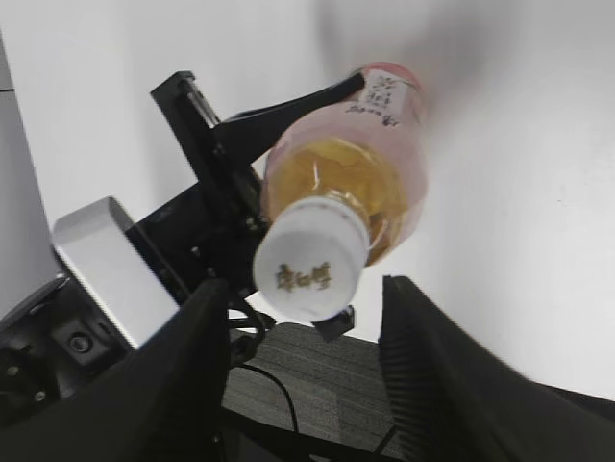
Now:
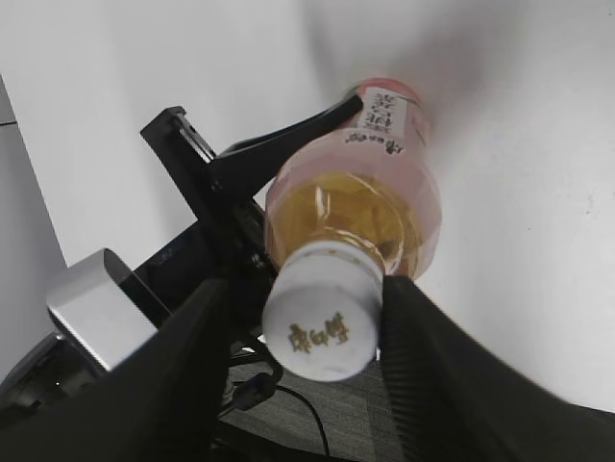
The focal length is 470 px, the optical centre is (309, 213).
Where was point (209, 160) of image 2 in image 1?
[214, 125]
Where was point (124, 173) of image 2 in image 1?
[118, 143]
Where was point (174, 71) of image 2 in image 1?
[178, 44]
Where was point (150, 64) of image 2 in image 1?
[154, 36]
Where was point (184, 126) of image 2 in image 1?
[192, 91]
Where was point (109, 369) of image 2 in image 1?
[106, 309]
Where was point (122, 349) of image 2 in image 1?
[120, 292]
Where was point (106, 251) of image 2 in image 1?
[110, 199]
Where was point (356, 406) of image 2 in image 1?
[327, 399]
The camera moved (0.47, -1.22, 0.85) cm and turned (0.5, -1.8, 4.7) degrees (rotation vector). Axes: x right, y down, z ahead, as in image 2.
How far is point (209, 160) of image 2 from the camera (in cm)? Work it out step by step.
In image 1: (214, 125)
Lens distortion: small
Corrected for the turn = (214, 125) rotated by (-0.5, 1.8, -4.7) degrees = (223, 137)
Shift in y = 137 − 160 = -23 px
Pixels from centre = 137 − 213 = -76 px
Depth = (focal length × move down − pixels from centre × move ahead) / shift = (470 × (-1.22) − (-76) × 0.85) / (-23) = (-573.4 − (-64.6)) / (-23) = -508.8 / (-23) = 22.1 cm
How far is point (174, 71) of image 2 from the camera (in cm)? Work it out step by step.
In image 1: (178, 44)
Lens distortion: small
Corrected for the turn = (178, 44) rotated by (-0.5, 1.8, -4.7) degrees = (181, 61)
Shift in y = 61 − 71 = -10 px
Pixels from centre = 61 − 213 = -152 px
Depth = (focal length × move down − pixels from centre × move ahead) / shift = (470 × (-1.22) − (-152) × 0.85) / (-10) = (-573.4 − (-129.2)) / (-10) = -444.2 / (-10) = 44.4 cm
